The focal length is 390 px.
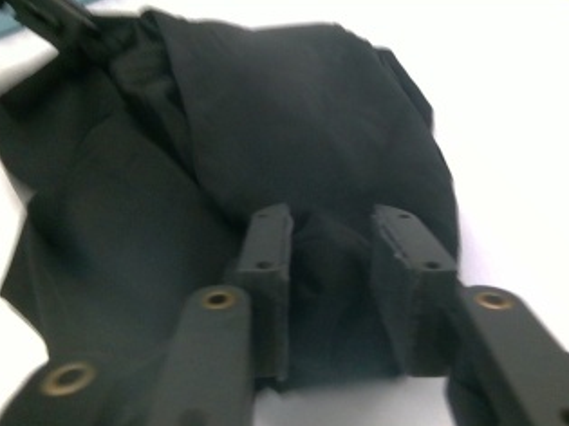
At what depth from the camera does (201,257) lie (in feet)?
0.487

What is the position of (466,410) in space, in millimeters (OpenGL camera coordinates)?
(30, -32, -63)

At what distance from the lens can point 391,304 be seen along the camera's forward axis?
0.086 metres

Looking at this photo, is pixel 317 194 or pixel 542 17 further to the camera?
pixel 542 17

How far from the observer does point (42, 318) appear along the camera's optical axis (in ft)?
0.468

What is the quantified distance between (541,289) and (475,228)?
0.120 feet

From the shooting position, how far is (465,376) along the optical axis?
2.49 inches

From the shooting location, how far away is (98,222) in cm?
16.5

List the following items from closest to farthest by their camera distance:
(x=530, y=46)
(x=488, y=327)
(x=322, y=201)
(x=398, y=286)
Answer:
(x=488, y=327), (x=398, y=286), (x=322, y=201), (x=530, y=46)

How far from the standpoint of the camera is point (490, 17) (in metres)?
0.304

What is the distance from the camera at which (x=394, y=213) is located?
0.105m

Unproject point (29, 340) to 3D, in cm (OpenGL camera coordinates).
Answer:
(-10.5, -5.2, -16.4)

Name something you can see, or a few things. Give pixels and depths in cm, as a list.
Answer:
- black cloth [275, 132]: 16.9 cm

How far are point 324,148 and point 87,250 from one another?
0.104m

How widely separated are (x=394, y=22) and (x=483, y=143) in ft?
0.489

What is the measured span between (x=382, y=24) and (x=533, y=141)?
15.9 centimetres

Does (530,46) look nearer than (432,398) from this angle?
No

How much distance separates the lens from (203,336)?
6.1 centimetres
